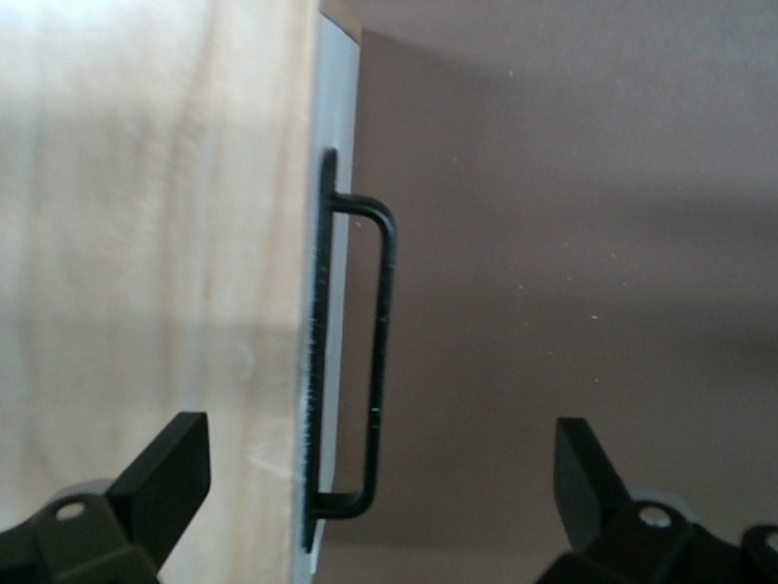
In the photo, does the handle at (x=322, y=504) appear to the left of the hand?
yes

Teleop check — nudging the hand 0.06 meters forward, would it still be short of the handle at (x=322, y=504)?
yes

